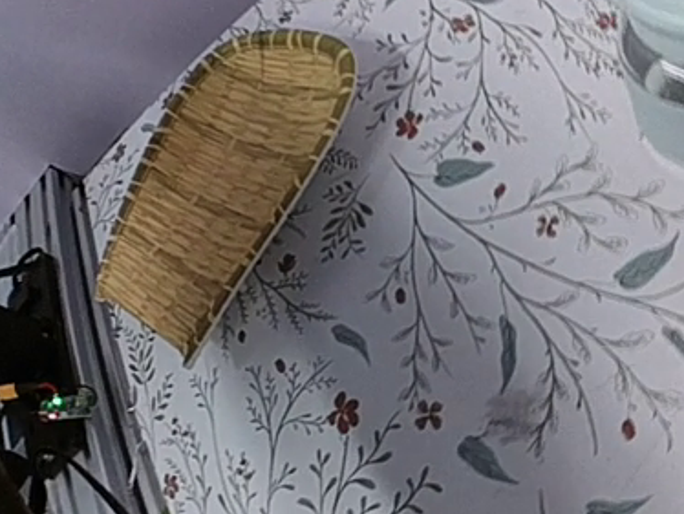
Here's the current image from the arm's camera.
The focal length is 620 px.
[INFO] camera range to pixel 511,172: 29.9 cm
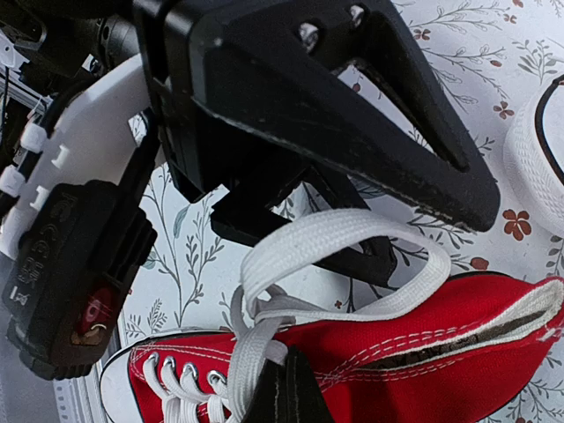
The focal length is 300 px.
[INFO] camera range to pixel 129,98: 7.2 cm
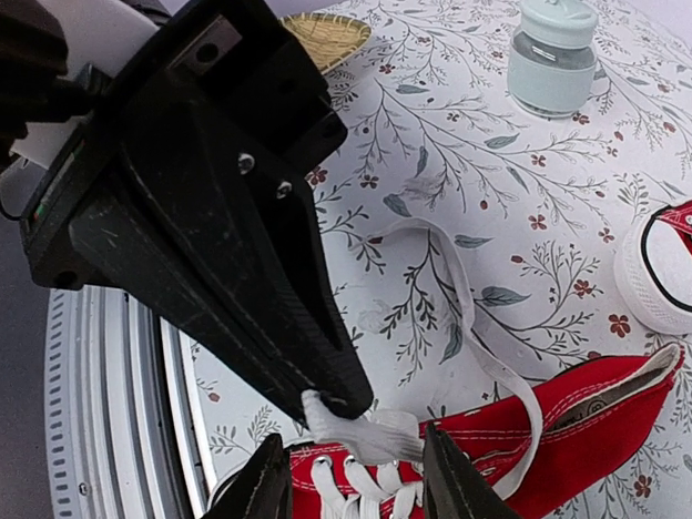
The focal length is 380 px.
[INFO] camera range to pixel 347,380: 7.8 cm
